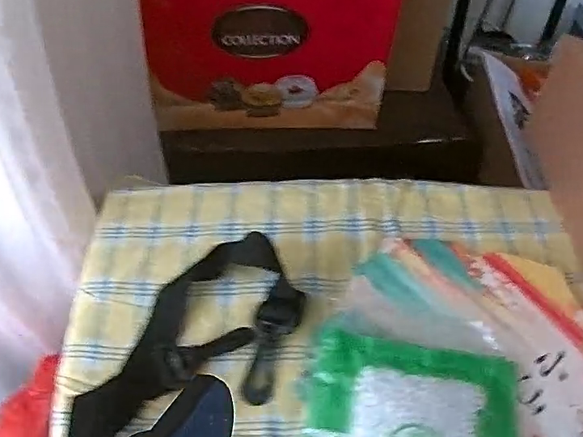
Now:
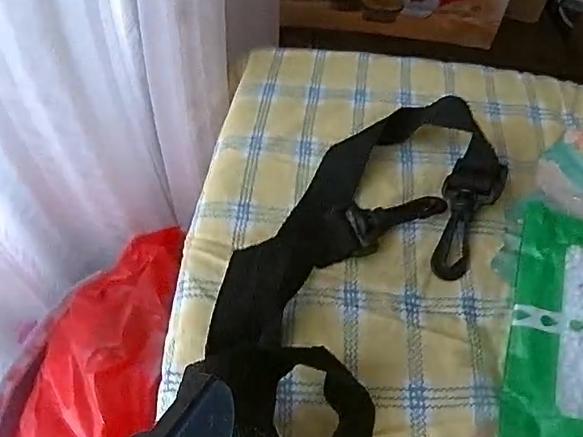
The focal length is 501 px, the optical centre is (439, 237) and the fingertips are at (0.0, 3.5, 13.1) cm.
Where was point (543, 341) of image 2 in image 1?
out of view
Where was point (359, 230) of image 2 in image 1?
[176, 367]
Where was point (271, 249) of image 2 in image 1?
[104, 392]
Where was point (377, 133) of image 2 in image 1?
[194, 273]
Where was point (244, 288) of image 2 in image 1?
[83, 426]
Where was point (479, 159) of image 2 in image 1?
[281, 288]
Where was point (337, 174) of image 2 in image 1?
[165, 313]
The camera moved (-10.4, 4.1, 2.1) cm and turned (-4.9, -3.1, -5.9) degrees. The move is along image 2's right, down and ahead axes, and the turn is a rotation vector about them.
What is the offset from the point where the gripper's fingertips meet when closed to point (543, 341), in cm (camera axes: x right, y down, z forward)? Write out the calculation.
Same point in image 1: out of view, so can't triangulate
Depth ≈ 22.9 cm
Right of the camera ≈ 4.9 cm
Down from the camera ≈ 4.9 cm
From the fingertips = (right, down, depth) - fingertips = (4.9, 4.9, 22.9) - (0.0, 3.5, 13.1) = (4.9, 1.4, 9.8) cm
Between the fingers? no
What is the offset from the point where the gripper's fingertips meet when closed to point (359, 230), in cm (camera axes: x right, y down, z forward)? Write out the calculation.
Same point in image 1: (176, 367)
Lens distortion: too large to triangulate
Depth ≈ 24.7 cm
Right of the camera = (x - centre x) · depth / focal length = (359 - 439) · 24.7 / 501 = -3.9 cm
Down from the camera = (y - centre y) · depth / focal length = (230 - 237) · 24.7 / 501 = -0.3 cm
From the fingertips = (right, down, depth) - fingertips = (-3.9, -0.3, 24.7) - (0.0, 3.5, 13.1) = (-3.9, -3.8, 11.6) cm
Between the fingers? no
